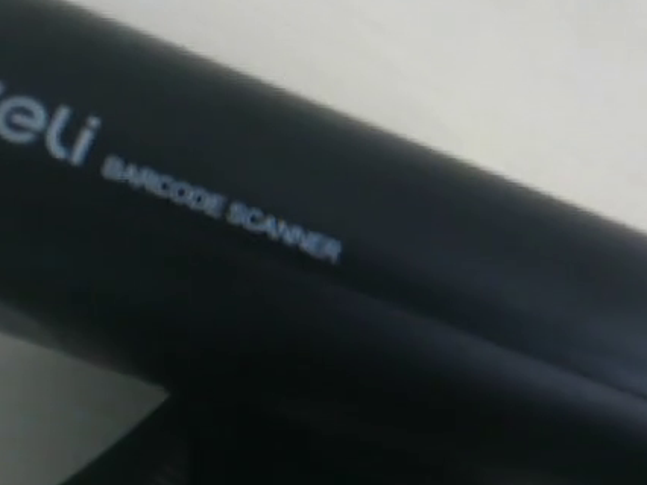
Prompt: Exercise: find the lateral displacement from the fingertips to the scanner at (x=302, y=286).
Response: left by 1.0 centimetres

Prompt: End effector frame, image vertical: up or down toward the scanner at (x=302, y=286)?
Response: up

Prompt: Compute the depth of the scanner at (x=302, y=286) in camera coordinates.
Response: about 7.8 centimetres

